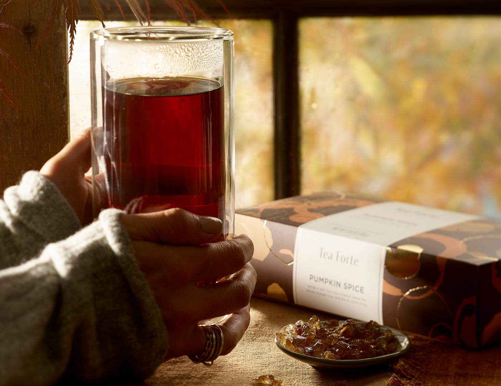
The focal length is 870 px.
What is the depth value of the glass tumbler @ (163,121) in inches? Estimated at 18 inches.
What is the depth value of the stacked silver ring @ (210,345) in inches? Estimated at 19 inches.
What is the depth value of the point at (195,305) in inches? Estimated at 18 inches.
